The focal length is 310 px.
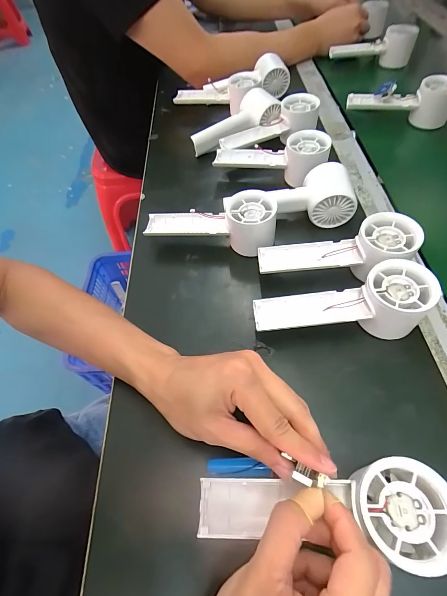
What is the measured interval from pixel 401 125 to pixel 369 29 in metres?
0.330

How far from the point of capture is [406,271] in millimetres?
283

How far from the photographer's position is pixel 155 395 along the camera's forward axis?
234 millimetres

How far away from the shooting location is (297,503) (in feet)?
0.592

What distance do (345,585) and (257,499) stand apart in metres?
0.076

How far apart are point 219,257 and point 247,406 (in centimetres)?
23.7

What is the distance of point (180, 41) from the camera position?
2.257ft

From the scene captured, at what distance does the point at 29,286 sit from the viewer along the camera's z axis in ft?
1.018

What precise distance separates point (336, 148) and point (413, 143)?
0.170 meters

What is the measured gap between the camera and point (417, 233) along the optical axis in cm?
30.3

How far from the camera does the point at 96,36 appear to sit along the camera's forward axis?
1.862 ft

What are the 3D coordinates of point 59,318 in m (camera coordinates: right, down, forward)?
(-0.162, 0.020, 0.303)

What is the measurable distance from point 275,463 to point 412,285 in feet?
0.644

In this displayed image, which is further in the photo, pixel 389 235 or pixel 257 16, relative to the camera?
pixel 257 16

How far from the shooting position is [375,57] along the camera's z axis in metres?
0.638

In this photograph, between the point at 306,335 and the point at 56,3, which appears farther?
the point at 56,3

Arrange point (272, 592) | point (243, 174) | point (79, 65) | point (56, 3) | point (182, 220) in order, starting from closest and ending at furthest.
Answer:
point (272, 592) → point (182, 220) → point (243, 174) → point (56, 3) → point (79, 65)

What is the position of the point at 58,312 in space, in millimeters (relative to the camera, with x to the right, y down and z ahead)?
(-163, 14, 303)

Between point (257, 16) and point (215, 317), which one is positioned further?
point (257, 16)

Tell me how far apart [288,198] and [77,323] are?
0.275 metres

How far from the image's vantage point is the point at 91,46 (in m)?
0.589

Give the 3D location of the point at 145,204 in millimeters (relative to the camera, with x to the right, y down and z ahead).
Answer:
(-117, -141, 463)

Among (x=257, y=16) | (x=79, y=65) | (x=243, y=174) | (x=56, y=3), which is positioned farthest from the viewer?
(x=257, y=16)
